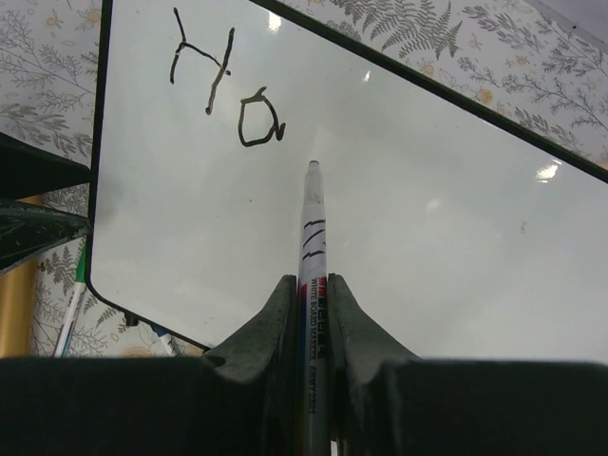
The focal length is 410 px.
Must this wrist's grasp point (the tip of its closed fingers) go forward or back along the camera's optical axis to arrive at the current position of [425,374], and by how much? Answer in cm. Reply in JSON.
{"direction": "back", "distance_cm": 11.8}

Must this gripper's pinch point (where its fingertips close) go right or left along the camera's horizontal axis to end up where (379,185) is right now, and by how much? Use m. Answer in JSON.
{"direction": "right", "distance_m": 0.043}

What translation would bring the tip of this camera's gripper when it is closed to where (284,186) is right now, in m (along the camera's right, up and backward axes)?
(-0.015, 0.047, -0.117)

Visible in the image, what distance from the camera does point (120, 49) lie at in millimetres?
241

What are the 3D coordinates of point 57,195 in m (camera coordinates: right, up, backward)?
(-0.245, 0.032, -0.412)

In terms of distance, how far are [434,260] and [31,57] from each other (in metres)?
0.445

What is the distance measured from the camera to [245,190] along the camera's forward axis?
275 mm

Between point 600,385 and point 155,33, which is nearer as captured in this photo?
point 600,385

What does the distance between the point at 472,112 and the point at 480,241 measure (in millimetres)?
83

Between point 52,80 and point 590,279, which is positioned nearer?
point 590,279

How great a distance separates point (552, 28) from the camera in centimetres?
49.8

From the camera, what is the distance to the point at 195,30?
225 mm

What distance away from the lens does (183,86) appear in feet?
0.802

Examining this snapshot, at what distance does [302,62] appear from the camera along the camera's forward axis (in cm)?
22.0

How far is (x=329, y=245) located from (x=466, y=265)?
92 millimetres

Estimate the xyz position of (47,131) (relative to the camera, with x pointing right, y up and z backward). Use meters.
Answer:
(-0.259, 0.097, -0.419)

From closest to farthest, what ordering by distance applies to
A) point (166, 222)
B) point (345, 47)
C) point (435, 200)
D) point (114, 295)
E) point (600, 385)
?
point (600, 385)
point (345, 47)
point (435, 200)
point (166, 222)
point (114, 295)

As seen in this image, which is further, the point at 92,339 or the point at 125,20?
the point at 92,339

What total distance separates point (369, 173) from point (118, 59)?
0.534ft

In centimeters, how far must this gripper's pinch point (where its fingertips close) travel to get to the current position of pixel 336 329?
5.8

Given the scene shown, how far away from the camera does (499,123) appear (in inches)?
8.41

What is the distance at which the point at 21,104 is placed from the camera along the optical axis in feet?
1.379

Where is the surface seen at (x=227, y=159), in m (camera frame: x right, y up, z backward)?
(-0.049, 0.044, -0.264)

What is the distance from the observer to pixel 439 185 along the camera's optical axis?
23.9 cm

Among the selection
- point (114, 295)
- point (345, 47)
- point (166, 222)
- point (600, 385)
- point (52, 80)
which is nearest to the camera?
point (600, 385)

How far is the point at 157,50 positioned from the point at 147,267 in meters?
0.176

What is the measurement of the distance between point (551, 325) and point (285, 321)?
0.255 metres
